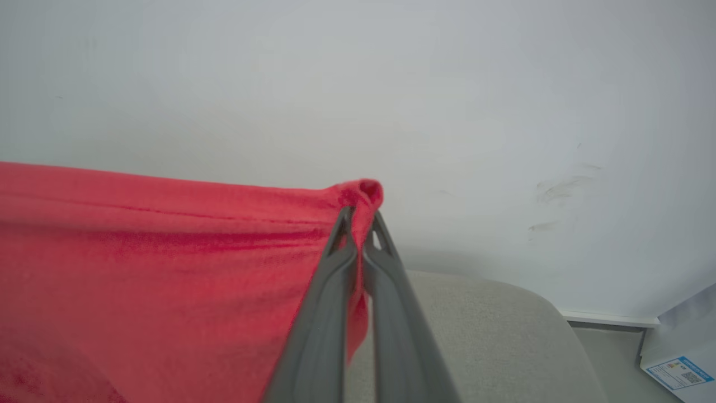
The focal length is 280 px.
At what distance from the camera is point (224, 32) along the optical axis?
0.341m

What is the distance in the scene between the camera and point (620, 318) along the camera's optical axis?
2.232 feet

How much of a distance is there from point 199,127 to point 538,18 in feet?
1.603

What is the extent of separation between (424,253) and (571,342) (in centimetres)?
28.0

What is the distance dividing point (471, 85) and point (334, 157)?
225mm

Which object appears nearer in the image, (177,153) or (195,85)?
(195,85)

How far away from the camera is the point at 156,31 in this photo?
0.343 meters

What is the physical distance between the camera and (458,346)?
0.343 metres

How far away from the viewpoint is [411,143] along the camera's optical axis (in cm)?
42.3

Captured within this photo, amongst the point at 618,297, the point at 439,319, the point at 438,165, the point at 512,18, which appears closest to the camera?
the point at 512,18

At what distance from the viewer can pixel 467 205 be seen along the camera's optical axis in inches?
19.40

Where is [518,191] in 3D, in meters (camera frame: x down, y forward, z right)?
(-0.012, 0.464, 0.279)

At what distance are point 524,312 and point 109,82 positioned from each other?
710 millimetres

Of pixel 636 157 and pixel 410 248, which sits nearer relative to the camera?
pixel 636 157

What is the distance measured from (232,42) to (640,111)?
0.566 m

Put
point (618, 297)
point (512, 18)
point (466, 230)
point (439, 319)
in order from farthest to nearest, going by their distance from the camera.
point (618, 297), point (466, 230), point (439, 319), point (512, 18)

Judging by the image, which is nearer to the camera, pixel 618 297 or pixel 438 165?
pixel 438 165

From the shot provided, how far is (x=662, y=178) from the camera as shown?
42.3 cm

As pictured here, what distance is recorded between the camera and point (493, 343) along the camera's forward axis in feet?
1.151

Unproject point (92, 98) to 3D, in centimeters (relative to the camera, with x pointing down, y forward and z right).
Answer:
(-15.7, 40.9, -41.4)

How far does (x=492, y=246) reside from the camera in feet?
1.826

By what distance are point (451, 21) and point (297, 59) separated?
0.197m

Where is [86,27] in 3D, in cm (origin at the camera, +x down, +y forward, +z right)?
(-23.0, 34.4, -36.4)
